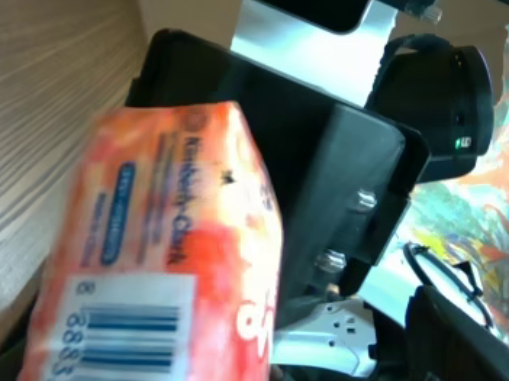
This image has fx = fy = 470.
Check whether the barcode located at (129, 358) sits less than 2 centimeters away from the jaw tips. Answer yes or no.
no
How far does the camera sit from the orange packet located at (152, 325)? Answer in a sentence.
I'd estimate 5.9 centimeters.
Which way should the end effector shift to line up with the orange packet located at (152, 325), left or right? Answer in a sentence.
The answer is left.
